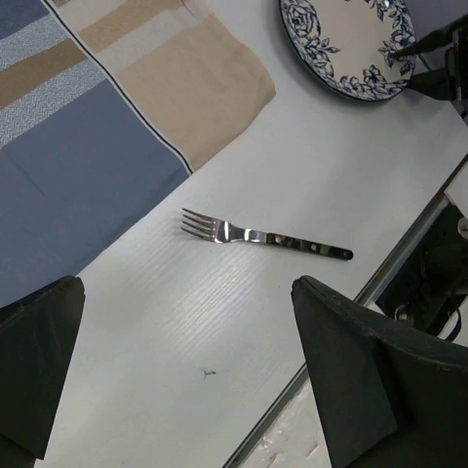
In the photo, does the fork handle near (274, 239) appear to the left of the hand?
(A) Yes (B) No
B
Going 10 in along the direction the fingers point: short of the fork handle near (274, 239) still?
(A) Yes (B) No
B
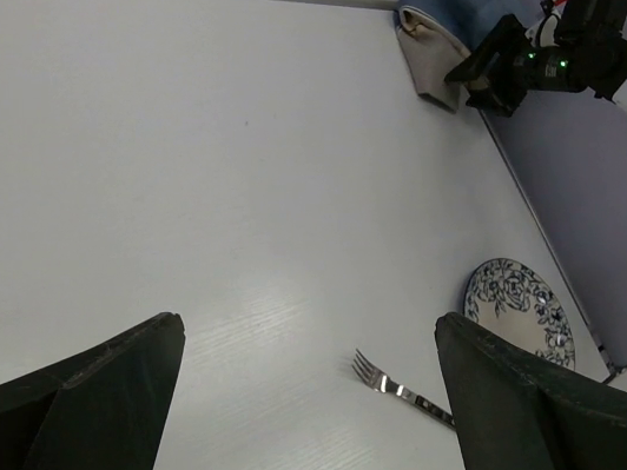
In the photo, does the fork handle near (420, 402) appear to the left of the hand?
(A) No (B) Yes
A
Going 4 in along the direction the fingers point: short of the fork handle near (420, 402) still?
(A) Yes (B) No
A
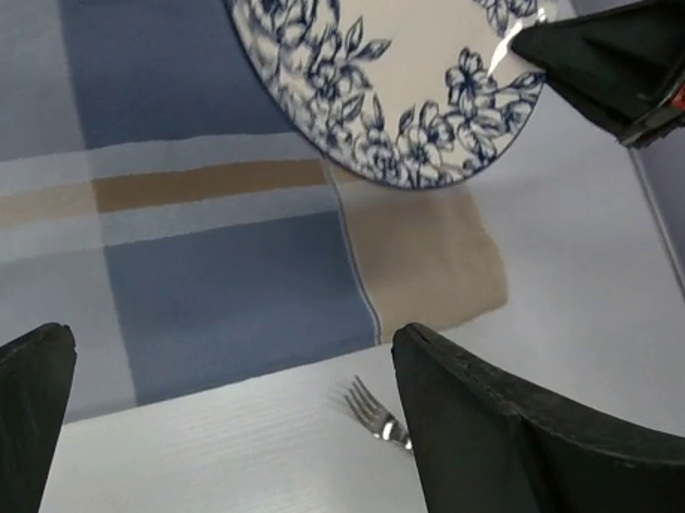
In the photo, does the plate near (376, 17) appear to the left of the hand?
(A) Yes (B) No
B
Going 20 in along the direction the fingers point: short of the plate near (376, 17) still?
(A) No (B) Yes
A
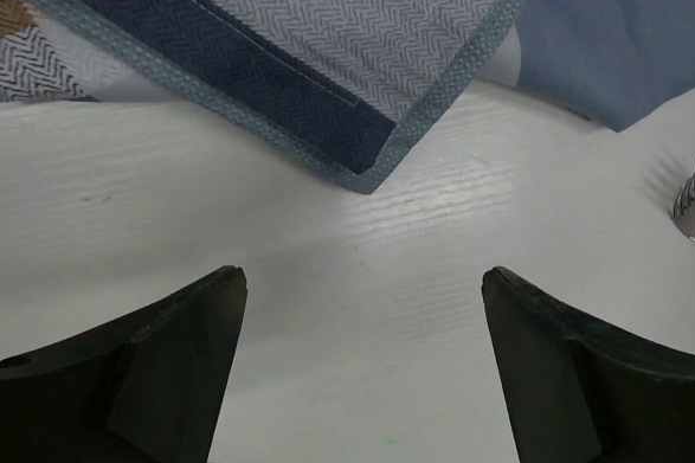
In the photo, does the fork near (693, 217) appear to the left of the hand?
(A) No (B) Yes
A
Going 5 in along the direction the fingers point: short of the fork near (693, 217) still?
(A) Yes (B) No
B
